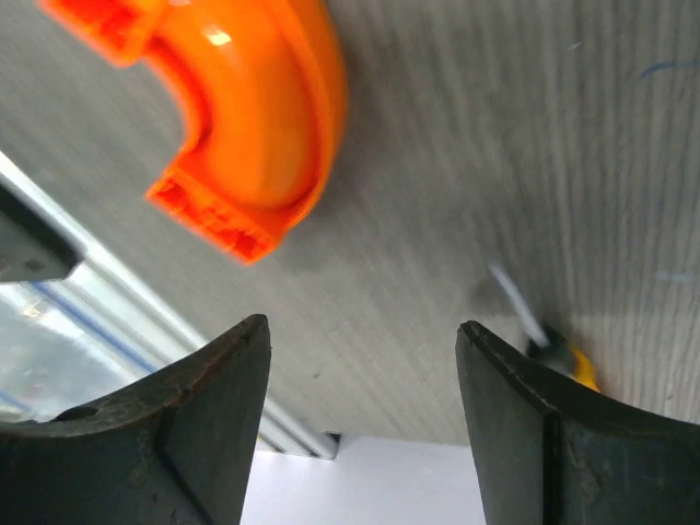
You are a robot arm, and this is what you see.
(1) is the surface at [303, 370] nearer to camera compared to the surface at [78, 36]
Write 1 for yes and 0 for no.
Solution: 0
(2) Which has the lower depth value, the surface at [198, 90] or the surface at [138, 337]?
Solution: the surface at [198, 90]
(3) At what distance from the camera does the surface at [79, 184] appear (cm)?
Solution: about 16 centimetres
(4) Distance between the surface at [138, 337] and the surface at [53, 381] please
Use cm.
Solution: about 15 centimetres
